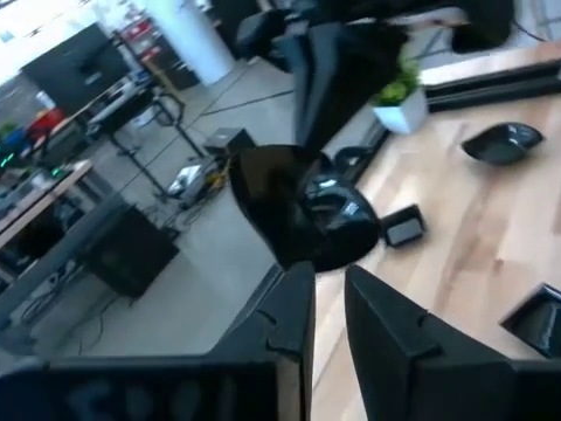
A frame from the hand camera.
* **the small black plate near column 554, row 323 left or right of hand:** right
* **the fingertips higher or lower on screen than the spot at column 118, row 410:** higher
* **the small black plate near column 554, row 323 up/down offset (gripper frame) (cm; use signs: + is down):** 15.6
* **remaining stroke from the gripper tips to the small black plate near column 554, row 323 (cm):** 19.3
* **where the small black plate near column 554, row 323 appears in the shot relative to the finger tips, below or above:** below
